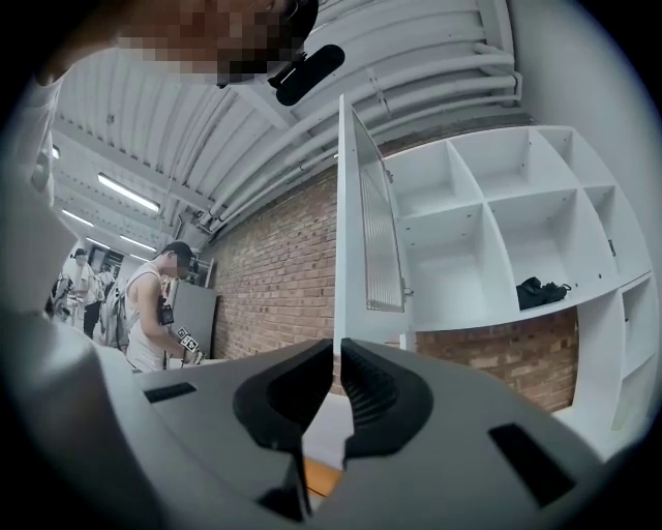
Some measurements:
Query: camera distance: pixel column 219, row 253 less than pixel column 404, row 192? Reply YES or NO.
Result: NO.
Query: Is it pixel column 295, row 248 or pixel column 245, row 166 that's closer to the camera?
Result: Pixel column 295, row 248.
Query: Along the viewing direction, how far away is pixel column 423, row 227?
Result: 47.3 cm.
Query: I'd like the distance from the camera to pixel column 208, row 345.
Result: 145.6 cm.
